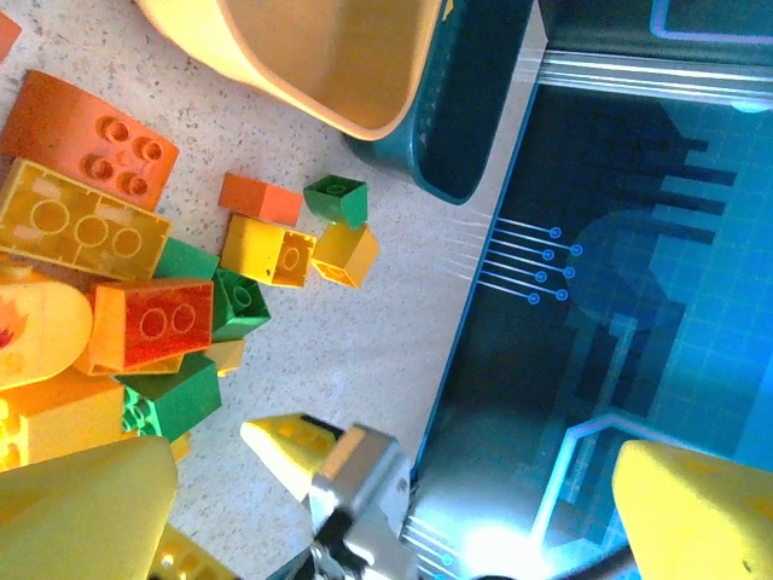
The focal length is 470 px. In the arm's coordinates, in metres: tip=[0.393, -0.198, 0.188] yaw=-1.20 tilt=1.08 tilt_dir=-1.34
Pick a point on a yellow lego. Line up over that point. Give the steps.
Yellow lego: pixel (267, 253)
Where the gripper would land: (3, 275)
Offset right in the image ≈ 0.109 m
Offset up in the image ≈ -0.045 m (measured in the arm's xy plane; from this camera angle, the point appears above the landing spot)
Image right, in the arm's axes = (cos(yaw), sin(yaw)) = (cos(-1.20), sin(-1.20)) = (0.362, -0.932)
Image up, in the arm's axes = (-sin(yaw), cos(yaw)) = (0.932, 0.362)
Move = offset right × image right + offset up × image up = 0.109 × (0.362, -0.932) + (-0.045) × (0.932, 0.362) = (-0.002, -0.118) m
New position = tip + move = (0.393, -0.198) + (-0.002, -0.118) = (0.391, -0.316) m
Distance to move = √((-0.002)² + (-0.118)²) = 0.118 m
Lined up before the move (within 0.02 m)? 0.118 ≥ 0.02, so no
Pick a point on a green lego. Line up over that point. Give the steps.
Green lego: pixel (336, 199)
Where the gripper would land: (3, 275)
Offset right in the image ≈ 0.186 m
Offset up in the image ≈ -0.044 m (measured in the arm's xy plane; from this camera angle, the point appears above the landing spot)
Image right, in the arm's axes = (cos(yaw), sin(yaw)) = (cos(-1.20), sin(-1.20)) = (0.362, -0.932)
Image up, in the arm's axes = (-sin(yaw), cos(yaw)) = (0.932, 0.362)
Move = offset right × image right + offset up × image up = 0.186 × (0.362, -0.932) + (-0.044) × (0.932, 0.362) = (0.026, -0.189) m
New position = tip + move = (0.393, -0.198) + (0.026, -0.189) = (0.419, -0.387) m
Distance to move = √(0.026² + (-0.189)²) = 0.191 m
Lined up before the move (within 0.02 m)? 0.191 ≥ 0.02, so no
